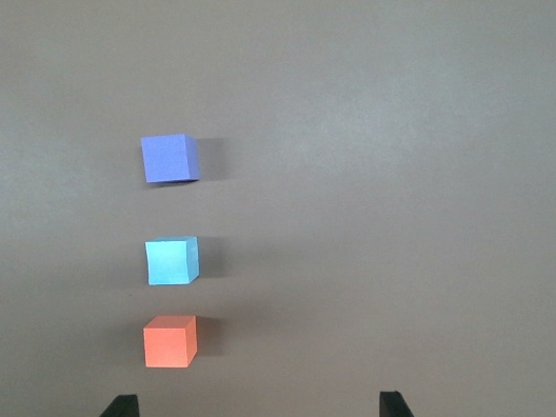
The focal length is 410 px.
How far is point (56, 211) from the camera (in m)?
0.619
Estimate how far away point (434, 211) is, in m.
0.604
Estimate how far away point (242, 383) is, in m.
0.658
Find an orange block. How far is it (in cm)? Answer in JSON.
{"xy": [171, 339], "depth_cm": 58.7}
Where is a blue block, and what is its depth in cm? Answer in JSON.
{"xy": [173, 257], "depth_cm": 56.0}
